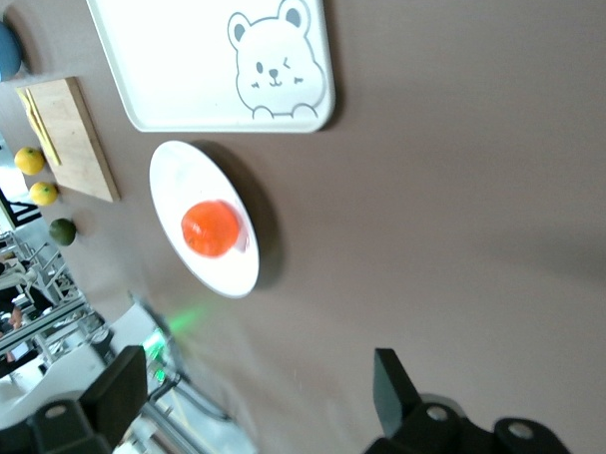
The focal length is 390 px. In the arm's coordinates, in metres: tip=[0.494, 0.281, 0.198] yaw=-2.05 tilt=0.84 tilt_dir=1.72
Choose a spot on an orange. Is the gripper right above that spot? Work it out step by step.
Orange: pixel (210, 225)
Spot straight below the gripper: (448, 187)
Gap right in the picture ≈ -0.250 m
Gap up in the picture ≈ -0.121 m
Picture right, in the arm's axes = (cos(yaw), sin(yaw)) = (cos(-2.05), sin(-2.05)) = (-0.461, -0.887)
Picture up, in the arm's axes = (-sin(yaw), cos(yaw)) = (0.887, -0.461)
Move = gap right × picture right + gap up × picture up = -0.250 × (-0.461, -0.887) + (-0.121) × (0.887, -0.461) = (0.008, 0.278) m
Target = tip + move = (0.494, 0.281) + (0.008, 0.278) = (0.502, 0.559) m
Length of the move = √(0.008² + 0.278²) = 0.278 m
Lined up (within 0.02 m)? 0.278 ≥ 0.02, so no
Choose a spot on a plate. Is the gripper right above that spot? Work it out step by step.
Plate: pixel (185, 179)
Spot straight below the gripper: (448, 187)
Gap right in the picture ≈ -0.347 m
Gap up in the picture ≈ -0.105 m (measured parallel to the ground, though from here the point appears above the landing spot)
Picture right, in the arm's axes = (cos(yaw), sin(yaw)) = (cos(-2.05), sin(-2.05)) = (-0.461, -0.887)
Picture up, in the arm's axes = (-sin(yaw), cos(yaw)) = (0.887, -0.461)
Move = gap right × picture right + gap up × picture up = -0.347 × (-0.461, -0.887) + (-0.105) × (0.887, -0.461) = (0.067, 0.356) m
Target = tip + move = (0.494, 0.281) + (0.067, 0.356) = (0.561, 0.637) m
Length of the move = √(0.067² + 0.356²) = 0.362 m
Lined up (within 0.02 m)? 0.362 ≥ 0.02, so no
